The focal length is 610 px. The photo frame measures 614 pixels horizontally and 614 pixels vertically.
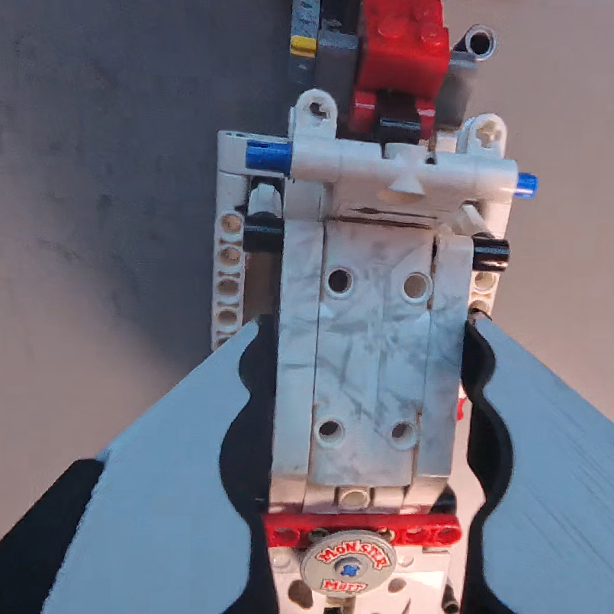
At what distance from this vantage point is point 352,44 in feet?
0.471

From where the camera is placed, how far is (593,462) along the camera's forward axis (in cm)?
8.5

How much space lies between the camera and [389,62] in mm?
121

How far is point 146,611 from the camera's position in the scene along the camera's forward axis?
6.8 centimetres

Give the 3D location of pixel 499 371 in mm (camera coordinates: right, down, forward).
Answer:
(36, 13, 109)

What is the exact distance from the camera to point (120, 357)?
21.8cm

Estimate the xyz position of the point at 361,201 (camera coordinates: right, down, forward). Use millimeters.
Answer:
(11, -19, 118)

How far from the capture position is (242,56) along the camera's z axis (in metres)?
0.200

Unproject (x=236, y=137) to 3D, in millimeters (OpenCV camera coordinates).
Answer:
(-14, -36, 144)

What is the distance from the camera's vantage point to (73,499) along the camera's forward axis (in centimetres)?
8.6

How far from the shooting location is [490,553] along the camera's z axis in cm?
7.2

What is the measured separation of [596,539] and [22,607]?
0.070 metres

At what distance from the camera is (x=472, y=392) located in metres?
0.125
